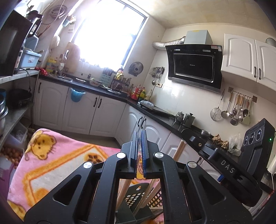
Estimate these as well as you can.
farther from camera (the black counter near (157, 117) vs the black perforated basket near (134, 195))	The black counter.
pixel (73, 65) depth from viewpoint	1.4m.
distance the black counter near (157, 117) to the black perforated basket near (134, 195)	0.9m.
3D distance between pixel (141, 74) and pixel (73, 65)	1.3m.
pixel (125, 113) observed depth	1.5m.
pixel (100, 140) ↔ pixel (128, 93) distance	1.0m.
